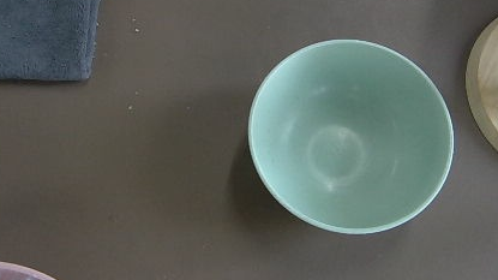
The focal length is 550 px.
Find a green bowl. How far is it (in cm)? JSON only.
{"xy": [352, 125], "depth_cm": 41.7}
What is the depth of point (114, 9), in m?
0.474
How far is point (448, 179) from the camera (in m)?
0.413
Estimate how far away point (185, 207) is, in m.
0.419
